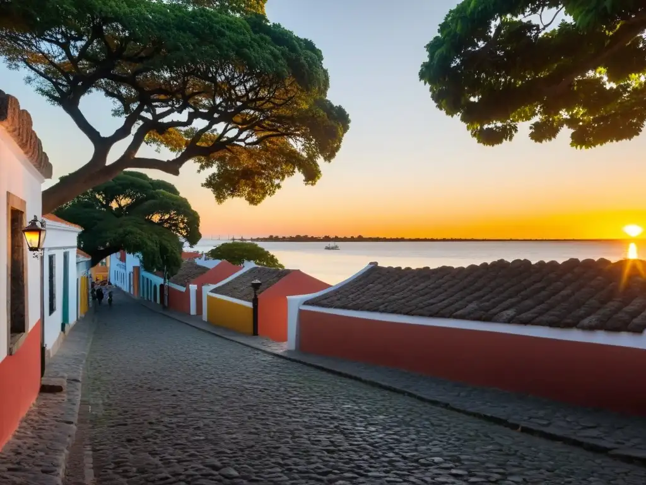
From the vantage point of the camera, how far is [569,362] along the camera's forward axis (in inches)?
319

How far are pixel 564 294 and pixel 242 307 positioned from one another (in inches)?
531

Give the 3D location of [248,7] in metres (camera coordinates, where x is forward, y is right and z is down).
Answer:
(14.04, -1.90, -5.95)

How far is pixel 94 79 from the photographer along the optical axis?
12.2m

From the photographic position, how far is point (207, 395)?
357 inches

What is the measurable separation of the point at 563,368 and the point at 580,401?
1.66ft

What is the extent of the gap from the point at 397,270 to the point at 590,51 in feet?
25.2

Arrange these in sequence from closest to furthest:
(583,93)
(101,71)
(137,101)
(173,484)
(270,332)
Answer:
1. (173,484)
2. (583,93)
3. (101,71)
4. (137,101)
5. (270,332)

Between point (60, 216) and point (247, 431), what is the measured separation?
92.3ft

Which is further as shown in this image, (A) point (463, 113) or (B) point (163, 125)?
(B) point (163, 125)

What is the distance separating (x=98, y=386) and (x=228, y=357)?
4.22m

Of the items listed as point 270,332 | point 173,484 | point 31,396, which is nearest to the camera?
point 173,484

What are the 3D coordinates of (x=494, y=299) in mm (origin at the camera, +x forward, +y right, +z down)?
(10258, 3178, 1059)

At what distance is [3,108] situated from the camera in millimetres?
5316

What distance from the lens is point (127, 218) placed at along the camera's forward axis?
1275 inches

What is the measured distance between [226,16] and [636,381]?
10.3 m

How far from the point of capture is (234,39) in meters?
11.7

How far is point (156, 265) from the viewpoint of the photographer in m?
29.7

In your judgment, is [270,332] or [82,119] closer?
[82,119]

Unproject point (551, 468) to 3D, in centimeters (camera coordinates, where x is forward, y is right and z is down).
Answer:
(560, 231, 228)

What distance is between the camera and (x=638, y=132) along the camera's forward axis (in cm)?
937

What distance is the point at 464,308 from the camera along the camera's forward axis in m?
10.2
